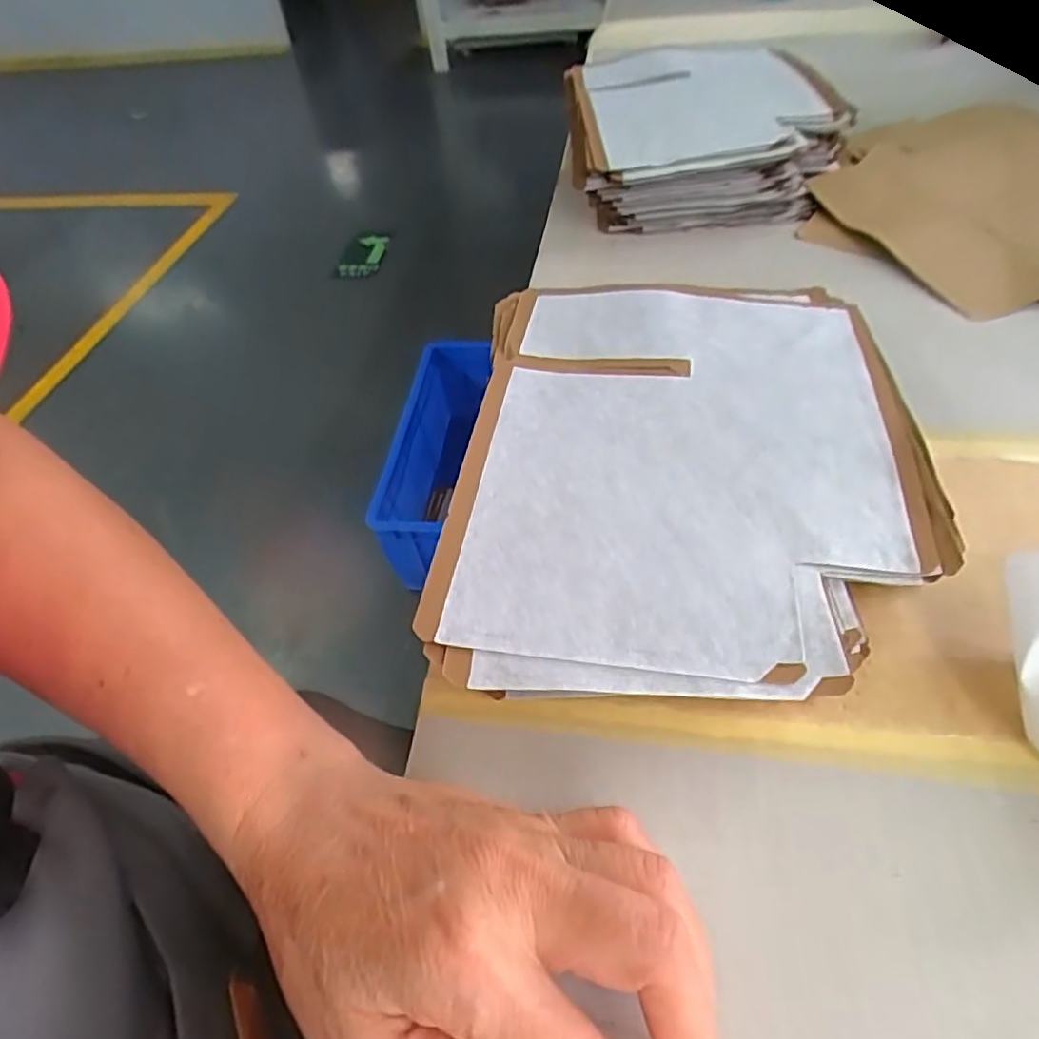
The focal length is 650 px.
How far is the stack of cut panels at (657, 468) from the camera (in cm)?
31.4
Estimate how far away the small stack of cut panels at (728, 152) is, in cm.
56.2
